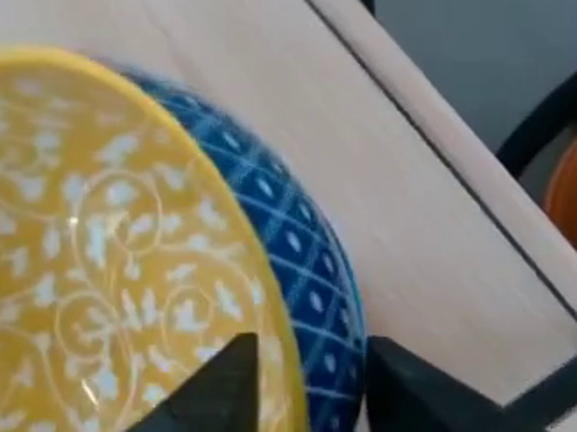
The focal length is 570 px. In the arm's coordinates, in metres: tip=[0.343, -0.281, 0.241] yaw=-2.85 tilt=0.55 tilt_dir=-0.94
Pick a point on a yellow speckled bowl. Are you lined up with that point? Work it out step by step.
Yellow speckled bowl: pixel (71, 277)
Where the gripper would land: (316, 359)
Offset right in the picture ≈ -0.078 m
Offset up in the picture ≈ 0.023 m
Picture right, in the arm's axes = (cos(yaw), sin(yaw)) = (cos(-2.85), sin(-2.85)) = (-0.958, -0.287)
Picture up, in the arm's axes = (-sin(yaw), cos(yaw)) = (0.287, -0.958)
Move = offset right × picture right + offset up × picture up = -0.078 × (-0.958, -0.287) + 0.023 × (0.287, -0.958) = (0.081, 0.000) m
New position = tip + move = (0.343, -0.281) + (0.081, 0.000) = (0.424, -0.281) m
Distance to move = √(0.081² + 0.000²) = 0.081 m
Lined up (within 0.02 m)? 0.081 ≥ 0.02, so no
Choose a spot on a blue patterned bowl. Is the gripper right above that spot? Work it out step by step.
Blue patterned bowl: pixel (318, 277)
Where the gripper would land: (316, 359)
Offset right in the picture ≈ 0.001 m
Offset up in the picture ≈ 0.014 m
Picture right, in the arm's axes = (cos(yaw), sin(yaw)) = (cos(-2.85), sin(-2.85)) = (-0.958, -0.287)
Picture up, in the arm's axes = (-sin(yaw), cos(yaw)) = (0.287, -0.958)
Move = offset right × picture right + offset up × picture up = 0.001 × (-0.958, -0.287) + 0.014 × (0.287, -0.958) = (0.003, -0.014) m
New position = tip + move = (0.343, -0.281) + (0.003, -0.014) = (0.346, -0.295) m
Distance to move = √(0.003² + (-0.014)²) = 0.014 m
Lined up (within 0.02 m)? 0.014 < 0.02, so yes
